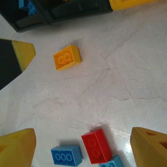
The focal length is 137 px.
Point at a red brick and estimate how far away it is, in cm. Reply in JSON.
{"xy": [96, 146], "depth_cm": 21.8}
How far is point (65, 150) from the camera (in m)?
0.257
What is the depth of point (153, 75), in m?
0.180
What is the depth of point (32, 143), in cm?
8.8
